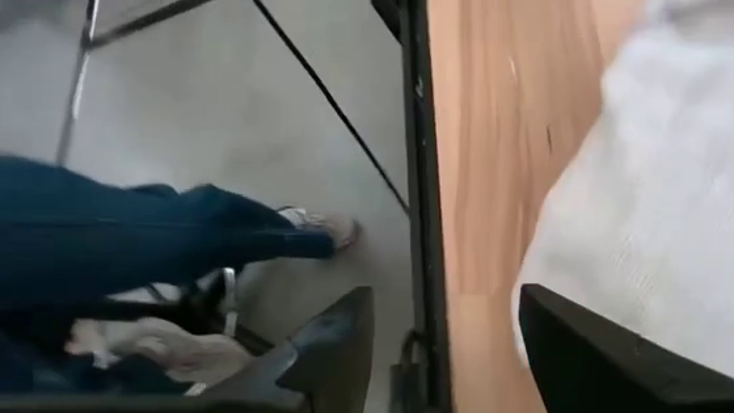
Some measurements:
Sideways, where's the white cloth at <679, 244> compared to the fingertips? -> Right 9.8 cm
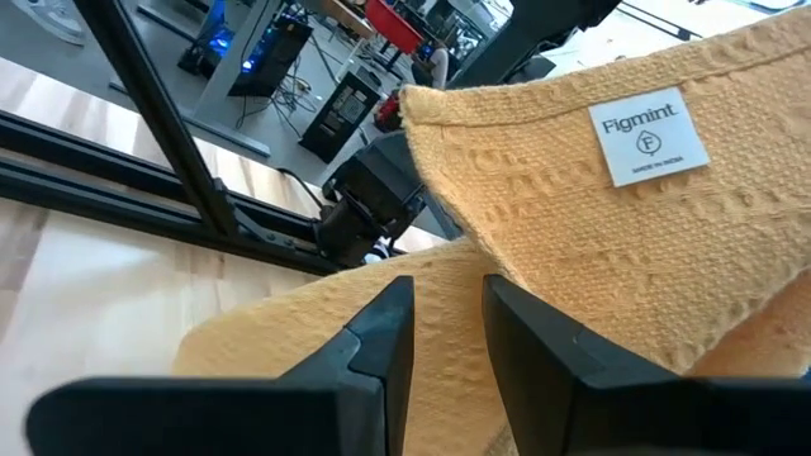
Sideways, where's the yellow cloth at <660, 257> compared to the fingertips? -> Right 6.9 cm
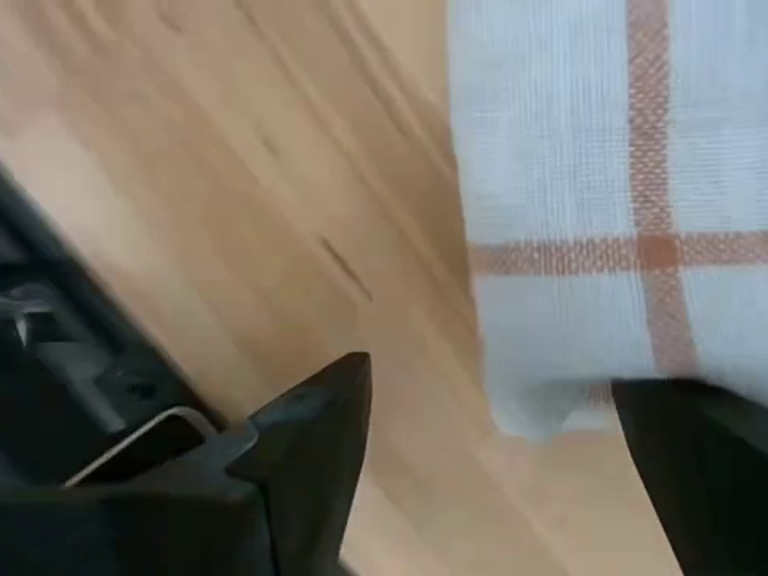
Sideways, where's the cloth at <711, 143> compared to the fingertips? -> Right 3.0 cm
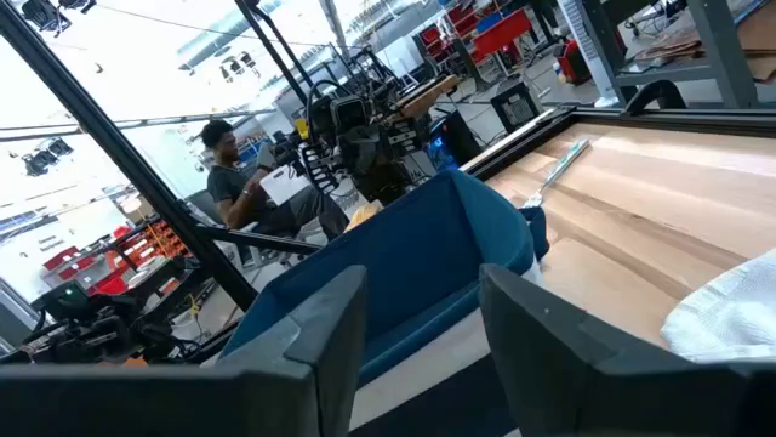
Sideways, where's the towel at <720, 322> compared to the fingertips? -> Right 20.6 cm
